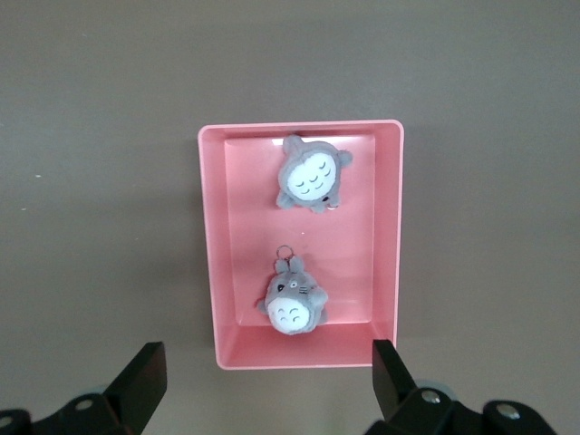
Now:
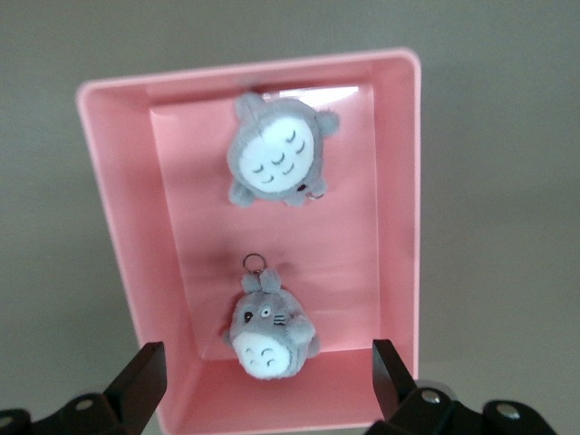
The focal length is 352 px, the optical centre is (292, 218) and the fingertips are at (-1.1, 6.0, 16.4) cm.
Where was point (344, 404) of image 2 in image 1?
[345, 354]
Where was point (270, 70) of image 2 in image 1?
[310, 125]
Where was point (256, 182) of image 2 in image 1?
[297, 193]
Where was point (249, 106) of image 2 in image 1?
[295, 144]
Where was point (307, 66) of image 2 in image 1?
[333, 124]
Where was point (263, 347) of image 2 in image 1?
[291, 307]
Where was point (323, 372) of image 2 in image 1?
[329, 335]
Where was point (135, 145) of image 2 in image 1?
[218, 163]
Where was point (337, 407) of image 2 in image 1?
[340, 355]
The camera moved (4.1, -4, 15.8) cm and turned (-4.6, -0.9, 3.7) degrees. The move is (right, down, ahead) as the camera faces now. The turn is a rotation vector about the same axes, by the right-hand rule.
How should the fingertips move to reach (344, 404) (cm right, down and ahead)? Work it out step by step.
In image 1: (345, 354)
Lens distortion: small
With the camera's turn undone = (345, 354) rotated by (4.6, 0.9, -3.7) degrees = (357, 319)
Disparity in y = 319 - 404 = -85 px
Pixels from centre = 319 - 218 = 101 px
Depth = (focal length * move down - pixels from centre * move ahead) / disparity = (352 * (-4) - 101 * 15.8) / (-85) = (-1408 - 1595.8) / (-85) = -3003.8 / (-85) = 35.3 cm
Right of the camera ~ 5.4 cm
Down from the camera ~ 18.8 cm
From the fingertips = (right, down, depth) - fingertips = (5.4, 18.8, 35.3) - (-1.1, 6.0, 16.4) = (6.5, 12.8, 18.9) cm
Between the fingers? no
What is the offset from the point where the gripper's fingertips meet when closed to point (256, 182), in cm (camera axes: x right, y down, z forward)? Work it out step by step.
In image 1: (297, 193)
Lens distortion: small
With the camera's turn undone = (297, 193) rotated by (4.6, 0.9, -3.7) degrees = (300, 164)
Disparity in x = 300 - 256 = 44 px
Pixels from centre = 300 - 292 = 8 px
Depth = (focal length * move right - pixels from centre * move ahead) / disparity = (352 * 4.1 - 8 * 15.8) / 44 = (1443.2 - 126.4) / 44 = 1316.8 / 44 = 29.9 cm
Right of the camera = (x - centre x) * depth / focal length = (256 - 292) * 29.9 / 352 = -3.1 cm
Down from the camera = (y - centre y) * depth / focal length = (182 - 218) * 29.9 / 352 = -3.1 cm
From the fingertips = (right, down, depth) - fingertips = (-3.1, -3.1, 29.9) - (-1.1, 6.0, 16.4) = (-2.0, -9.1, 13.5) cm
Between the fingers? no
